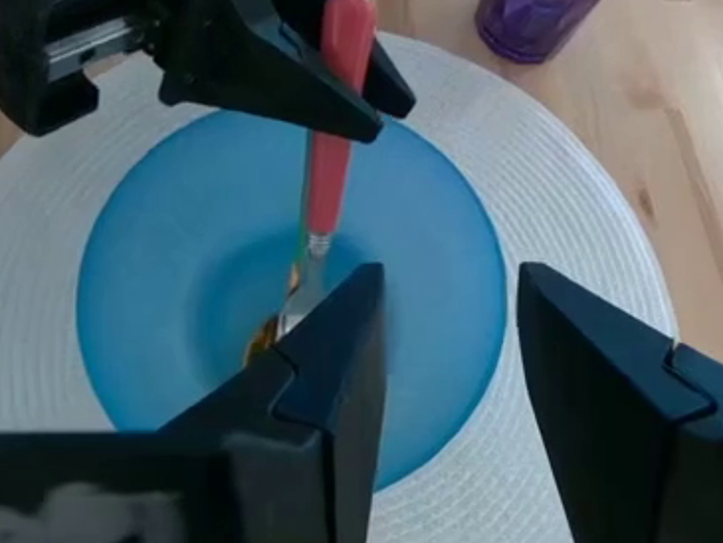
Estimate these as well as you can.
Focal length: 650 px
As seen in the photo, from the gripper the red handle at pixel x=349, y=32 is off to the left.
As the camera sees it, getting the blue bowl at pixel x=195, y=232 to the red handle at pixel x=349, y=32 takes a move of 3 inches to the right, 3 inches up and 3 inches back.
